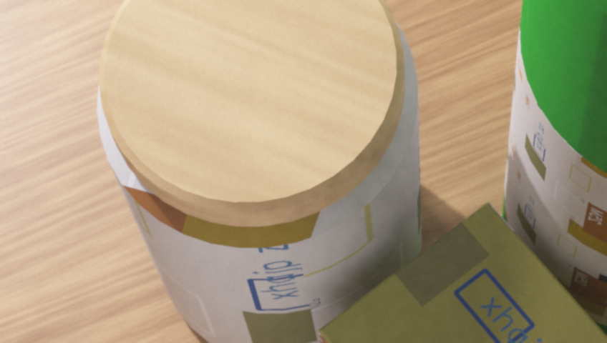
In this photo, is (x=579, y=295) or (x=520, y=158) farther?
(x=579, y=295)

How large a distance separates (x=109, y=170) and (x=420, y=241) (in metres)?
0.112

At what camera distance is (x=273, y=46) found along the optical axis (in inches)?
19.24

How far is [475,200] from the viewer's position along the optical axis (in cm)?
61.9

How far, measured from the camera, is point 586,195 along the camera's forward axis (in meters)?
0.476

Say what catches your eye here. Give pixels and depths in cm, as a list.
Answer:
- jar (264,156): 47.7 cm

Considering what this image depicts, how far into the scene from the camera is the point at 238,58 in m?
0.488

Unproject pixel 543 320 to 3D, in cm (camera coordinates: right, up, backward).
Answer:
(6.7, -4.2, -51.6)

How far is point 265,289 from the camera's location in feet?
1.713

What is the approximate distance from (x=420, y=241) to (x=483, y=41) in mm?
84

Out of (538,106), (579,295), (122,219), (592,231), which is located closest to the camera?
(538,106)

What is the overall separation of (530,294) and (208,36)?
117 millimetres

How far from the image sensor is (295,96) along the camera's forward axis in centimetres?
48.3

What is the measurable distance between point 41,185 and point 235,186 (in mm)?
173

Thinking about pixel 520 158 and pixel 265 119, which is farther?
pixel 520 158

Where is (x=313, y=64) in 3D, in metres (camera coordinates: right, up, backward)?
(0.003, 0.028, -0.486)

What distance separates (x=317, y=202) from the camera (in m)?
0.478

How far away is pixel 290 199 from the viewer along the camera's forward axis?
18.62 inches
